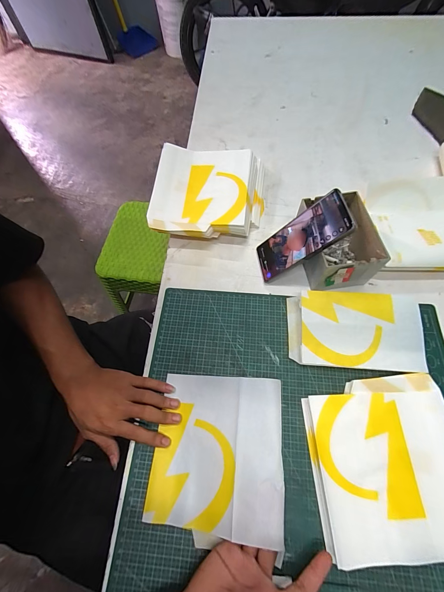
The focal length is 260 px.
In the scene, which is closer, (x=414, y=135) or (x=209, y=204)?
(x=209, y=204)

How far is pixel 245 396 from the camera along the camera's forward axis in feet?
1.135

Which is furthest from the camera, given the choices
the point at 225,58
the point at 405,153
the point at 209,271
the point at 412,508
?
the point at 225,58

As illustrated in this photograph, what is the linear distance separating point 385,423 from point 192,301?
1.063 ft

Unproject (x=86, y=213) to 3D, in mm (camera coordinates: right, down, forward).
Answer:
(-802, -492, 1553)

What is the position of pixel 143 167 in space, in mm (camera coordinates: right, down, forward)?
(-521, -858, 1740)

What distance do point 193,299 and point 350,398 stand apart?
0.906 feet

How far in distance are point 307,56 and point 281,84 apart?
0.164m

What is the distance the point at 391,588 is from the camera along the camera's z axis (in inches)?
11.34

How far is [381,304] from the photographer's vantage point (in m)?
0.400

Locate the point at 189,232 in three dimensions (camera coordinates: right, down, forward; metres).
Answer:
(-0.057, -0.114, 0.466)

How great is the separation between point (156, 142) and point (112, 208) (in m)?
0.613

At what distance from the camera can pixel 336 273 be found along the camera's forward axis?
1.296ft

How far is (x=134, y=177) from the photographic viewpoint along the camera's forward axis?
5.672 feet

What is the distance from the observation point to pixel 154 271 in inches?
28.65

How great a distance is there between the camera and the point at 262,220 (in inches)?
20.84

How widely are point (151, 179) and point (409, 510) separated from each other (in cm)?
183.5

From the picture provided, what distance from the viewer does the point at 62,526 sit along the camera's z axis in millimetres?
410

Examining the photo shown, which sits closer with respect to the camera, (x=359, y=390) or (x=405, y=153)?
(x=359, y=390)

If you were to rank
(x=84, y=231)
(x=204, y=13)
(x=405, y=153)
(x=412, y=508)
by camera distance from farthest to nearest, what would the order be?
(x=204, y=13) > (x=84, y=231) > (x=405, y=153) > (x=412, y=508)

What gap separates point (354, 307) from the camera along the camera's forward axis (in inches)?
15.80

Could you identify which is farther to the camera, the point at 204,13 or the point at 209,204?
the point at 204,13

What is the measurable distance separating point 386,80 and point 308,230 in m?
0.689
